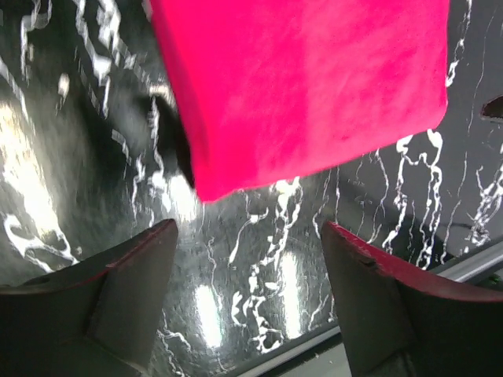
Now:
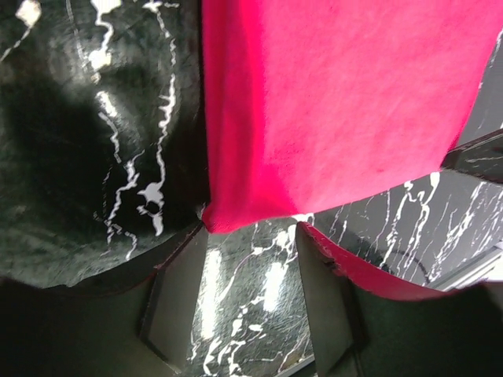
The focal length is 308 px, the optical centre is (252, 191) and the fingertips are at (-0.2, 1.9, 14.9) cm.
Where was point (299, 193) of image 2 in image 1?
[262, 166]
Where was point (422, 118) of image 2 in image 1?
[377, 88]
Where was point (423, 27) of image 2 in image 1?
[351, 15]
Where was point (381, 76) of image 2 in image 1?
[321, 63]
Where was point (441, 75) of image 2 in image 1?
[385, 48]
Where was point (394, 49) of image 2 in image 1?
[328, 39]
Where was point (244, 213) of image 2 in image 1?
[219, 186]
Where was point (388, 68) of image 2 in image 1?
[326, 55]
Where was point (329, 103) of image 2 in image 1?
[276, 93]
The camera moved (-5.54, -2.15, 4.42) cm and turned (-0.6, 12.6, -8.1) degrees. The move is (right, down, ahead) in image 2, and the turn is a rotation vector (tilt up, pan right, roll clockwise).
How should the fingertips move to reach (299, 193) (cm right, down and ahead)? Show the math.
In image 1: (262, 166)
Lens distortion: small
Corrected for the turn = (262, 166) rotated by (0.6, -12.6, 8.1) degrees = (198, 159)
Parallax in x = 198 - 299 = -101 px
Pixels from centre = 198 - 252 = -54 px
Depth = (focal length * move right - pixels from centre * move ahead) / parallax = (308 * (-5.54) - (-54) * 4.42) / (-101) = (-1706.32 - (-238.68)) / (-101) = -1467.64 / (-101) = 14.5 cm
Right of the camera = (x - centre x) * depth / focal length = (299 - 252) * 14.5 / 308 = 2.2 cm
Down from the camera = (y - centre y) * depth / focal length = (193 - 191) * 14.5 / 308 = 0.1 cm
Offset = (right, down, depth) - fingertips = (2.2, 0.1, 14.5) - (-0.2, 1.9, 14.9) = (2.4, -1.8, -0.4) cm
Is that point where the fingertips would close? maybe
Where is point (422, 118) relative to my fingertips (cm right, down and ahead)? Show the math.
In image 1: (377, 88)
Lens distortion: small
Corrected for the turn = (377, 88) rotated by (0.6, -12.6, 8.1) degrees = (316, 104)
Parallax in x = 316 - 422 = -106 px
Pixels from centre = 316 - 252 = 64 px
Depth = (focal length * move right - pixels from centre * move ahead) / parallax = (308 * (-5.54) - 64 * 4.42) / (-106) = (-1706.32 - 282.88) / (-106) = -1989.2 / (-106) = 18.8 cm
Right of the camera = (x - centre x) * depth / focal length = (422 - 252) * 18.8 / 308 = 10.4 cm
Down from the camera = (y - centre y) * depth / focal length = (118 - 191) * 18.8 / 308 = -4.5 cm
Offset = (right, down, depth) - fingertips = (10.4, -4.5, 18.8) - (-0.2, 1.9, 14.9) = (10.6, -6.4, 3.9) cm
Is that point where the fingertips would close? no
